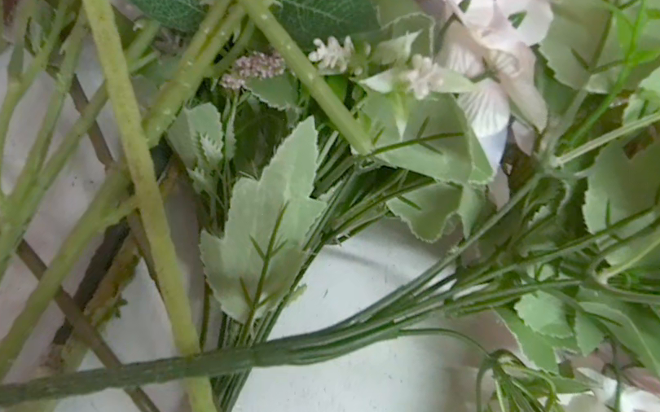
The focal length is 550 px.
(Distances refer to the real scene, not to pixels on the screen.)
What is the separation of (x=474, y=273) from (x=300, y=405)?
0.084m

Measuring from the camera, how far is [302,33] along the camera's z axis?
0.172 meters

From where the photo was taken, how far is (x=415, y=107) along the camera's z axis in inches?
6.93

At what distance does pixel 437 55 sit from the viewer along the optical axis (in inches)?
6.66

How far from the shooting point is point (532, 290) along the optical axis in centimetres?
18.8

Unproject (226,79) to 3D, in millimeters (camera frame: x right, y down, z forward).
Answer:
(-34, -39, 175)

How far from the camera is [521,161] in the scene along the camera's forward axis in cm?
19.4

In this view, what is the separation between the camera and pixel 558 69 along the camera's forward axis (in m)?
0.172

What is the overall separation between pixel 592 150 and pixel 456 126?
0.043 meters

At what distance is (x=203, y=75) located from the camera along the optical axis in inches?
6.62

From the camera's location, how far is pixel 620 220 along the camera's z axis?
0.177m

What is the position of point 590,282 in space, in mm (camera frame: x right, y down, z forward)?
(84, 22, 180)

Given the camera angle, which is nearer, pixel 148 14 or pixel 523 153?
pixel 148 14

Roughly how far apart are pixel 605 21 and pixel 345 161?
9.1cm

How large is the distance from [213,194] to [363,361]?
0.100 m

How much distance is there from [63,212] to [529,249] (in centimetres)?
16.1

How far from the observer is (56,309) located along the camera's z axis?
0.178 meters

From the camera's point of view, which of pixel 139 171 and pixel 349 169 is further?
pixel 349 169

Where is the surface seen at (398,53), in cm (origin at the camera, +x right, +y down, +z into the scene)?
(2.0, -4.3, 16.1)

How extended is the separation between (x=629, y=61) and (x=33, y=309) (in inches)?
7.22
